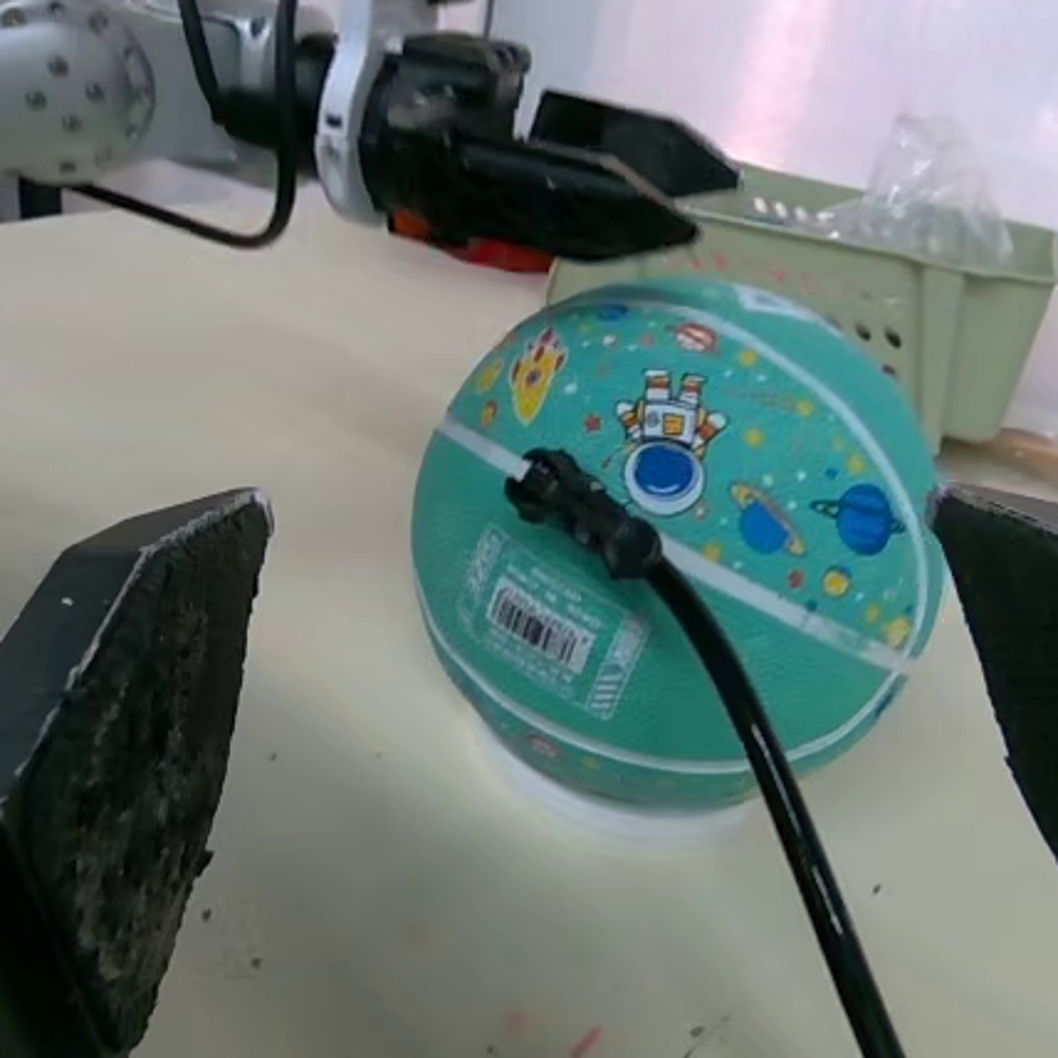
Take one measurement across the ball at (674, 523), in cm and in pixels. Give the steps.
Real size ≈ 16.0 cm
Edge pixels: (650, 283), (703, 810)
Size in the image = √((703 - 650)² + (810 - 283)²) = 530 px
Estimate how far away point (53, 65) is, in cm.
29.0
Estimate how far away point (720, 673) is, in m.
0.219
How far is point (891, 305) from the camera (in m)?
0.576
